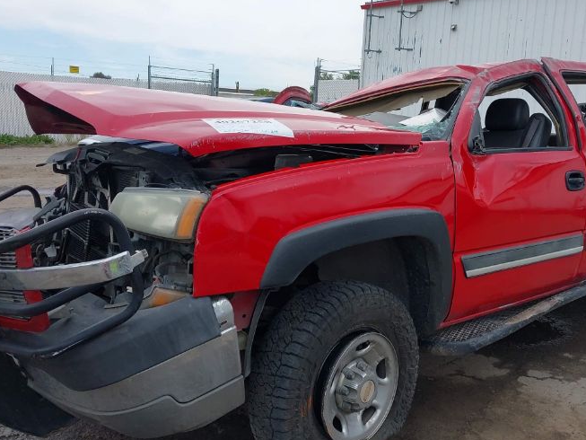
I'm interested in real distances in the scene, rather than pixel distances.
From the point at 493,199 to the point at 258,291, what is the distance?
1.30 meters

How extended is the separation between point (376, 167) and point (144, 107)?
939mm

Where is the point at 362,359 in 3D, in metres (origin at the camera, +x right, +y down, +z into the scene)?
(0.28, 0.56, 2.30)

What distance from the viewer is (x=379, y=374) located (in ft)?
7.87

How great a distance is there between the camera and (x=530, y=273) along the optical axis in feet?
9.84

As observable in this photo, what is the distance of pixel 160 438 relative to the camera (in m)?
2.85

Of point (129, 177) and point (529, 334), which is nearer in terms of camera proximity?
point (129, 177)

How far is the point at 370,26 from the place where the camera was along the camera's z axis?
16.0 meters

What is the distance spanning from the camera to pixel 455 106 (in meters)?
2.83

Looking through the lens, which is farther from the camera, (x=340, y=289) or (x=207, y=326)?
(x=340, y=289)

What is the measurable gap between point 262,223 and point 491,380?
2.16 meters

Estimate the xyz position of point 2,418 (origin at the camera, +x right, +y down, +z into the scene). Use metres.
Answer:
(-1.12, 0.77, 2.31)

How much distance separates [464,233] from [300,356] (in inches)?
41.1

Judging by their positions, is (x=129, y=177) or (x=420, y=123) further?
(x=420, y=123)

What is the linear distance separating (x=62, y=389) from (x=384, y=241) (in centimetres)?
140

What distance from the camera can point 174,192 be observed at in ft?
6.37

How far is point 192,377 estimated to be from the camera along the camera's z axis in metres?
1.86

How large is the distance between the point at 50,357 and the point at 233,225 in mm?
677

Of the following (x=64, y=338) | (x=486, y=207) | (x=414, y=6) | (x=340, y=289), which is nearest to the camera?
(x=64, y=338)

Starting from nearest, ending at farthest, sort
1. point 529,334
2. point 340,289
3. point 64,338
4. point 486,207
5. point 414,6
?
point 64,338 < point 340,289 < point 486,207 < point 529,334 < point 414,6

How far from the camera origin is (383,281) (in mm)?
2644

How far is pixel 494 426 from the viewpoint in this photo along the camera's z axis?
2894 mm

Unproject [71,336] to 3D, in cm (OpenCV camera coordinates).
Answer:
(-68, 36, 182)
